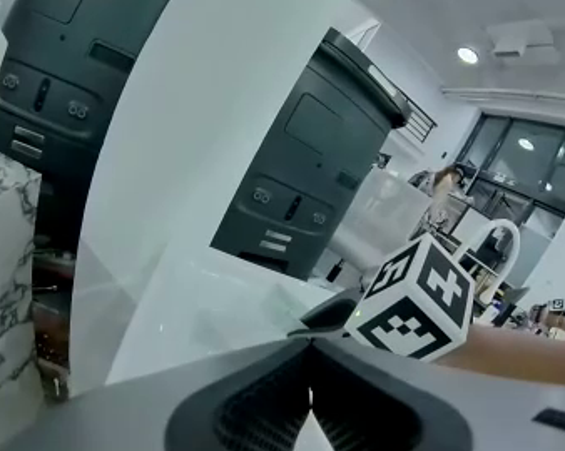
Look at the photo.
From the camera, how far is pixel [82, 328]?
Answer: Approximately 0.445 meters
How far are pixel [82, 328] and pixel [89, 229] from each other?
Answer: Approximately 0.245 meters
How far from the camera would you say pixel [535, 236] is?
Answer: Approximately 3.343 meters
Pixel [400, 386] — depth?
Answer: Approximately 0.064 meters
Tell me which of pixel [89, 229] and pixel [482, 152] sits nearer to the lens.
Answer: Pixel [89, 229]
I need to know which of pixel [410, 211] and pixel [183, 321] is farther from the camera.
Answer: Pixel [410, 211]
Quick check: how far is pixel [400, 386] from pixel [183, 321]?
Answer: Approximately 0.273 meters
